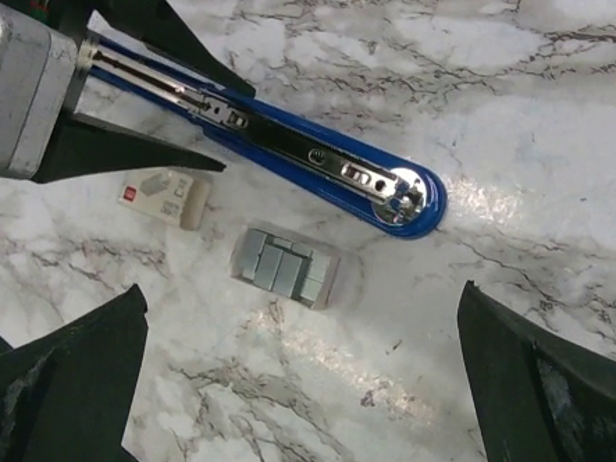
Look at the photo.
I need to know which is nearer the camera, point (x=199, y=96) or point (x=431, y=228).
Point (x=431, y=228) is closer.

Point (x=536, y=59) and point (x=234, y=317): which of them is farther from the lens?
Probably point (x=234, y=317).

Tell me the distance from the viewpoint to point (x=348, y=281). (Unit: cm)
Somewhere near 28.1cm.

